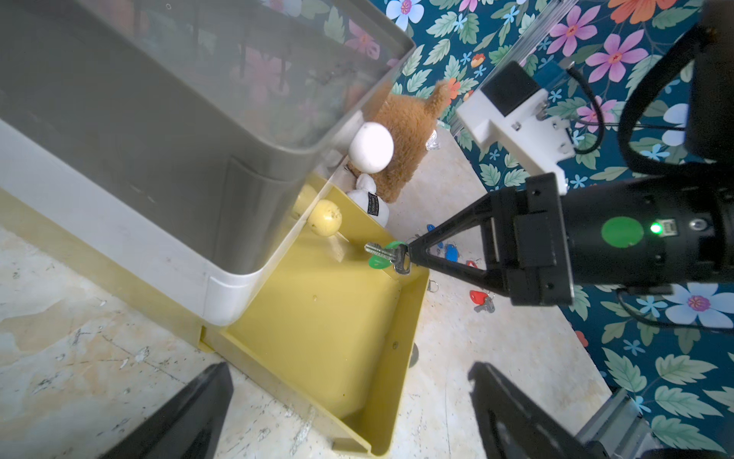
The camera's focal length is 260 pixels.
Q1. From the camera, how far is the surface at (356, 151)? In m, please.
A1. 0.151 m.

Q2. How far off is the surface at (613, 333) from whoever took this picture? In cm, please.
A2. 55.1 cm.

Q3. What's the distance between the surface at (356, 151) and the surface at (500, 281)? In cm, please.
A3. 11.5 cm.

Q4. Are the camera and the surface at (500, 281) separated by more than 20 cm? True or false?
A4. False.

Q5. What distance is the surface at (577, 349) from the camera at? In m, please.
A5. 0.525 m.

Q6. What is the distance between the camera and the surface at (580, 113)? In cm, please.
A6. 59.4 cm.

